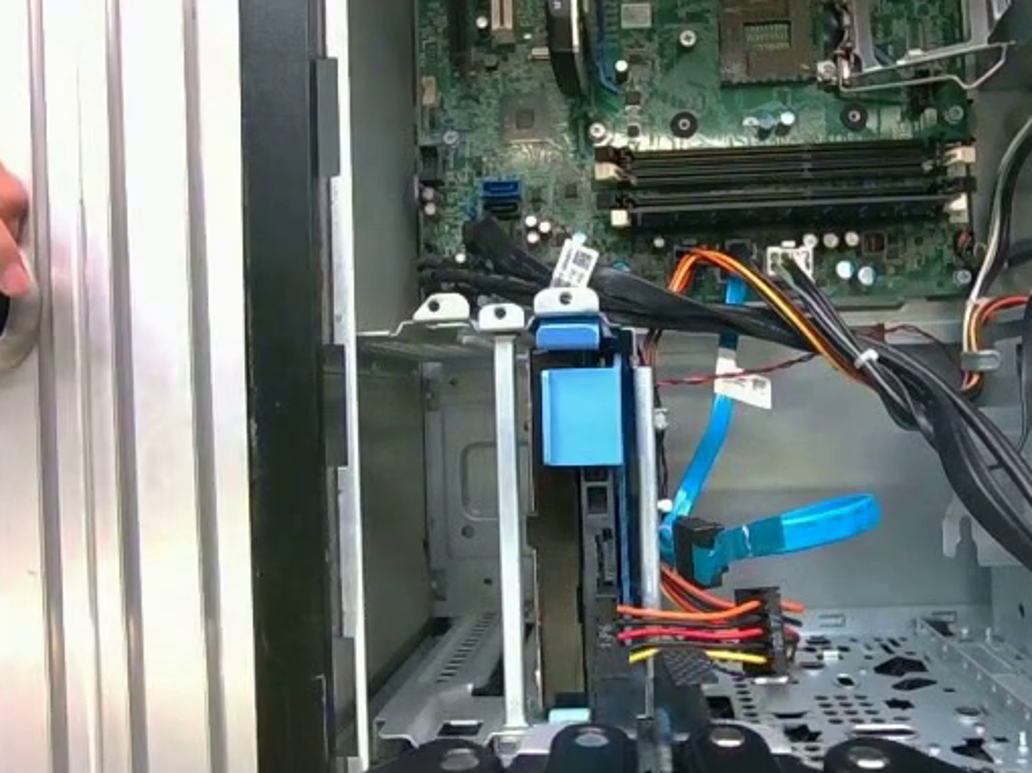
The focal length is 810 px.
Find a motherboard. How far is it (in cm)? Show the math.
Pixel: (630, 43)
Endpoints: (419, 94), (966, 94)
Size in the image = 966 - 419 = 547 px
True size ≈ 24.1 cm
Depth = focal length × true size / size in the image = 810 × 24.1 / 547 = 35.7 cm
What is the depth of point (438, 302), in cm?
22.1
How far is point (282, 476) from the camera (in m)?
0.20
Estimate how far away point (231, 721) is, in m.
0.38
